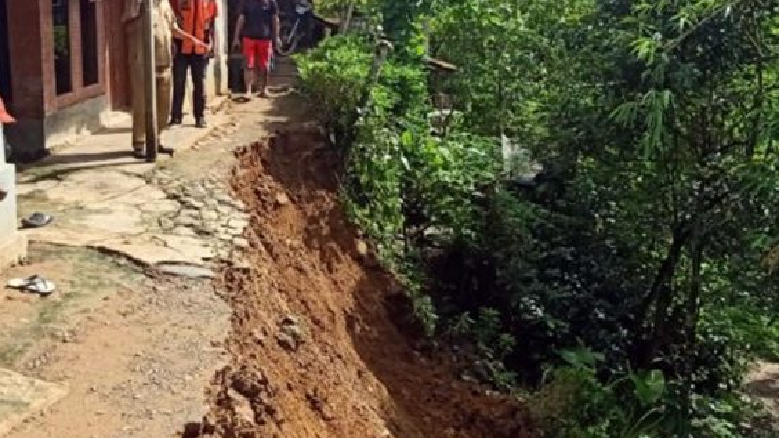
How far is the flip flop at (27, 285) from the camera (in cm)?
523.8
